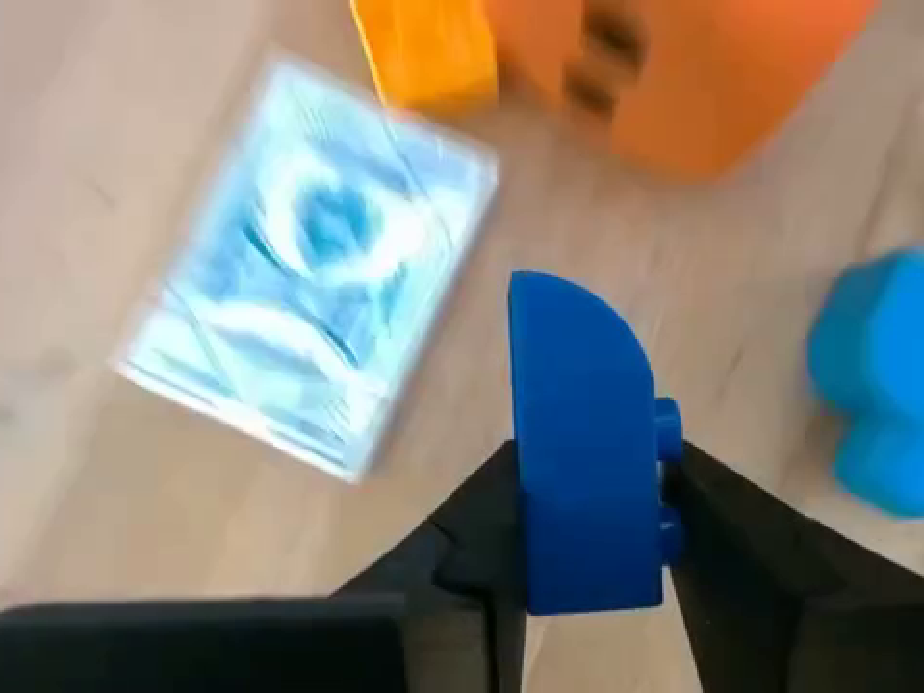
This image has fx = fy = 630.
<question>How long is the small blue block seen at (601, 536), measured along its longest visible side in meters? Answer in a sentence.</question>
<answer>I'd guess 0.043 metres.</answer>
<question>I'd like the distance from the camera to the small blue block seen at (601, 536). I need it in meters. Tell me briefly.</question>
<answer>Depth: 0.084 metres.</answer>
